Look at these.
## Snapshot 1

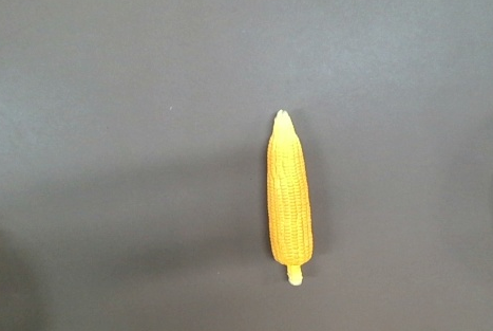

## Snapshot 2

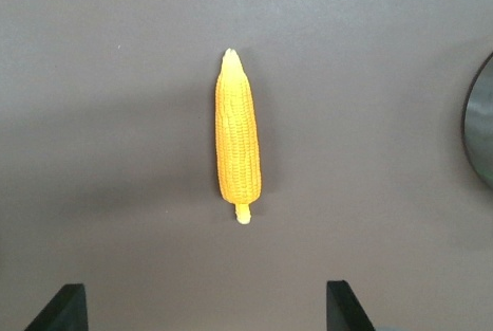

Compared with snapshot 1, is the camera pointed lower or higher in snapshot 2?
lower
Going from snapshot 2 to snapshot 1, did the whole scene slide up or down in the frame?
down
